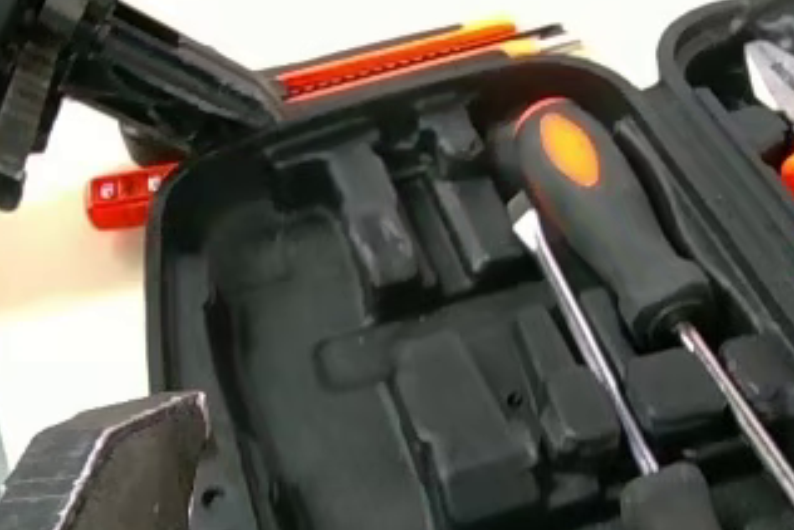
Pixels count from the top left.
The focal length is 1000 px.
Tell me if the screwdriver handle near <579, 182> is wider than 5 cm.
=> no
